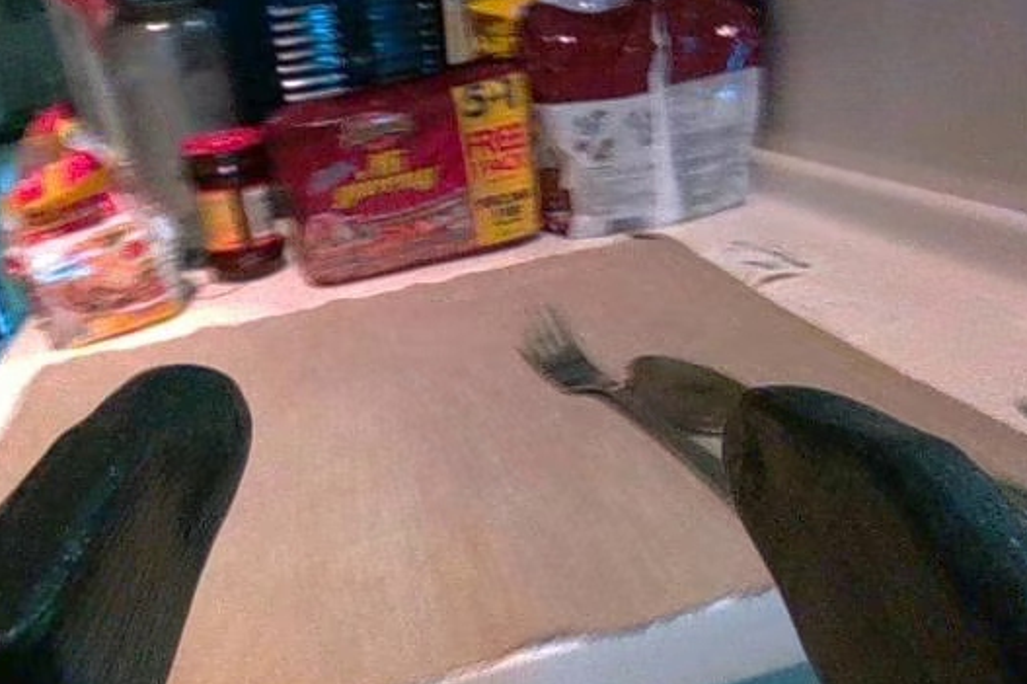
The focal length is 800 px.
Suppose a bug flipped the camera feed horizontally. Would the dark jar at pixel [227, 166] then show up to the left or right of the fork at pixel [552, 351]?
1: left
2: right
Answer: 2
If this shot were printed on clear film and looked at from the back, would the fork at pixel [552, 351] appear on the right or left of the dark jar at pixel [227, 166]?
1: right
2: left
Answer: 2
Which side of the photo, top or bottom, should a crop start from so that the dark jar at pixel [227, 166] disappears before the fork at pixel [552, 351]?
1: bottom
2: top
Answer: 2
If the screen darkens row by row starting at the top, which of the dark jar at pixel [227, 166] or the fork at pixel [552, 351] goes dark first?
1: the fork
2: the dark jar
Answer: 2
